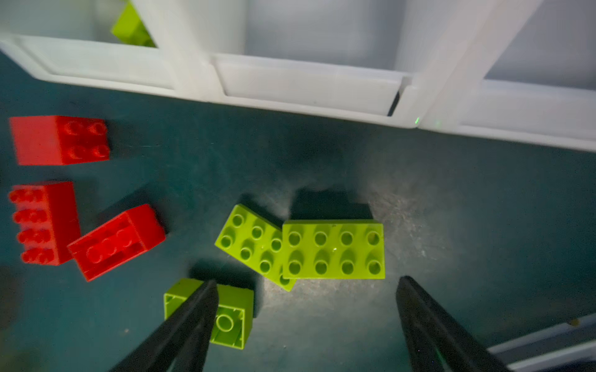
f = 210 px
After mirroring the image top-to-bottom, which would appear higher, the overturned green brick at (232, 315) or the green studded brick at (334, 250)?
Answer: the overturned green brick
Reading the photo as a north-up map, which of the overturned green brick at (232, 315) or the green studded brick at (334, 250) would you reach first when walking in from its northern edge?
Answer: the green studded brick
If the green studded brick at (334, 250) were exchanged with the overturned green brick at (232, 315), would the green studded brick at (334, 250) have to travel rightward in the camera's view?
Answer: no
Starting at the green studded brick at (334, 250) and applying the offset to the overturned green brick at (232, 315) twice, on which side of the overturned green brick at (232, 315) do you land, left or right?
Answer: left
